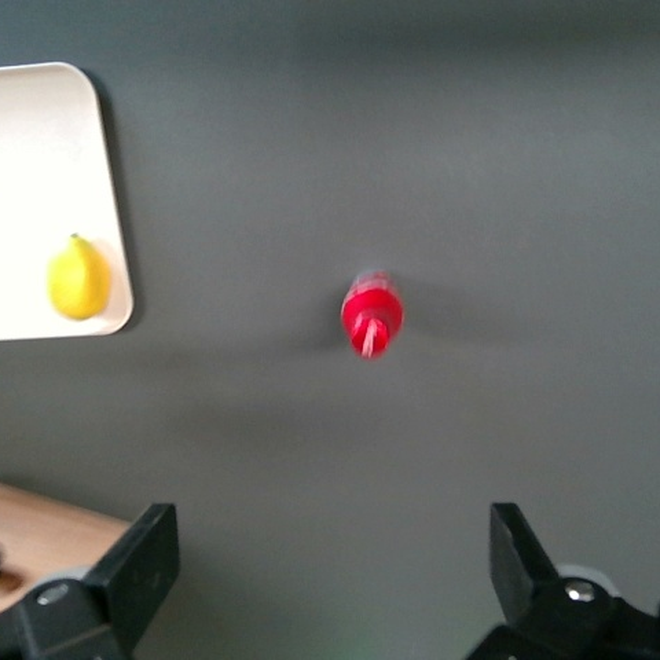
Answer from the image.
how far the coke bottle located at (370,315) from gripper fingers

Estimated at 271mm.

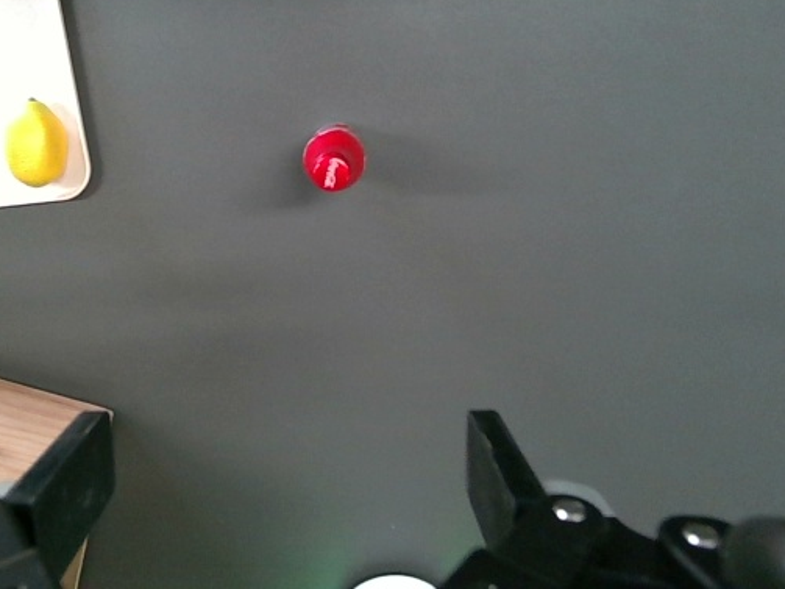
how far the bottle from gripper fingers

Estimated at 353mm.

